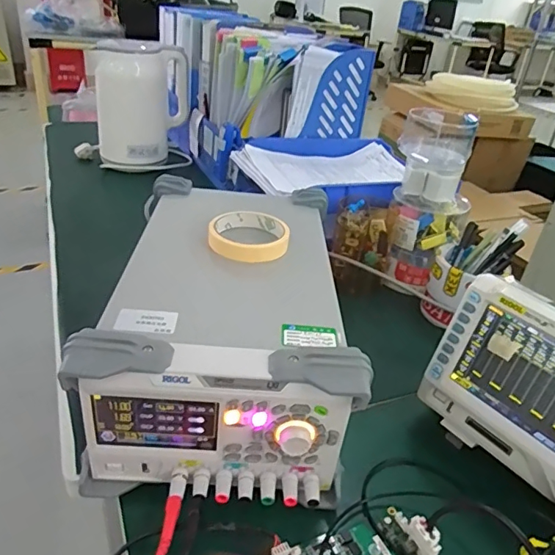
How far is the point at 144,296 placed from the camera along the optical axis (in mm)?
507

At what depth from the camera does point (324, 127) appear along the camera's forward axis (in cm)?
99.9

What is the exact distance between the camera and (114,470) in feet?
1.41

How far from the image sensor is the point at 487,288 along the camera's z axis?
467 mm

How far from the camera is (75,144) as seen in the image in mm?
1322

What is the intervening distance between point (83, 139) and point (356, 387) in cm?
119.5

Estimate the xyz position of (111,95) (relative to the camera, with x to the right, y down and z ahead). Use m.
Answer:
(-0.407, -0.447, 1.198)

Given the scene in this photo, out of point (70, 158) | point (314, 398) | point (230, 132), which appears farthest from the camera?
point (70, 158)

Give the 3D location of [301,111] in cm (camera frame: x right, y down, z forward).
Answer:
(4.7, -32.7, 96.2)

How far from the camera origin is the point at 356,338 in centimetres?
77.0

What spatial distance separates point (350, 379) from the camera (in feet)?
1.21

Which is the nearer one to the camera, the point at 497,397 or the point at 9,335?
the point at 497,397

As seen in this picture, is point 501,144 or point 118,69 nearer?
point 118,69

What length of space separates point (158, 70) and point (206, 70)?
0.372 ft

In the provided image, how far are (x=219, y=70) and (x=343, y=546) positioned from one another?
96.0 cm

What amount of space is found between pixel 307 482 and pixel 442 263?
38.0cm

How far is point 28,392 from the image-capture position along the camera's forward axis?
1935 mm

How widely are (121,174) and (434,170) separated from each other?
0.79 metres

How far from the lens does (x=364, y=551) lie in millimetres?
410

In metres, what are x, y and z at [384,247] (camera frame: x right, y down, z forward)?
(0.159, -0.044, 0.728)

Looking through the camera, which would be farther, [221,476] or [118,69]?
[118,69]

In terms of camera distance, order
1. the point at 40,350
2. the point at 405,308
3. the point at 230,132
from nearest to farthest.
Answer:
1. the point at 405,308
2. the point at 230,132
3. the point at 40,350

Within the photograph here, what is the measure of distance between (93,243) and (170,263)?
31.35 inches
